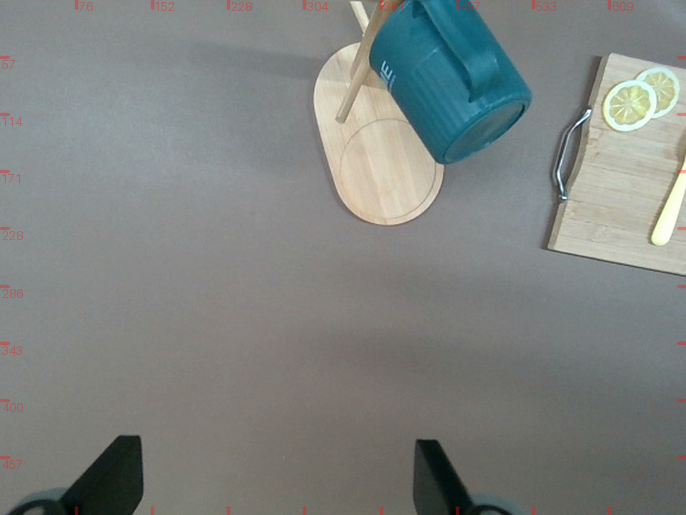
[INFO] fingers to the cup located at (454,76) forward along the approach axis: 6.2 inches.
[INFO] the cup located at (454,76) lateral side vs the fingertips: Right.
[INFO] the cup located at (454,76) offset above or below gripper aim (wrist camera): 7.5 inches up.
